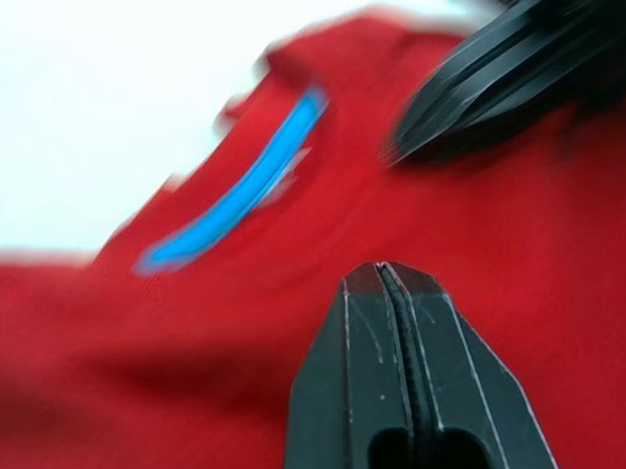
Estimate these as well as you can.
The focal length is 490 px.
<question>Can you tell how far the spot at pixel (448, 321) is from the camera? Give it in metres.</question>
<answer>The camera is 0.070 metres from the spot at pixel (448, 321).</answer>
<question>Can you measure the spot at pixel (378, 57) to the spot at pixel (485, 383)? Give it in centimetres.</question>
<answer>I'd say 15.1 centimetres.</answer>
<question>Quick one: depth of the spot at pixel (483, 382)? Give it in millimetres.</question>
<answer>Estimated at 62 millimetres.</answer>
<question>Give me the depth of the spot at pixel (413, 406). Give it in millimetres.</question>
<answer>I'd say 60 millimetres.</answer>
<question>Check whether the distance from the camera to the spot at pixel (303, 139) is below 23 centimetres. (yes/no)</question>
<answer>Yes</answer>
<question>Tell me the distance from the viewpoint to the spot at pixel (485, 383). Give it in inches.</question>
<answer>Estimated at 2.4 inches.</answer>
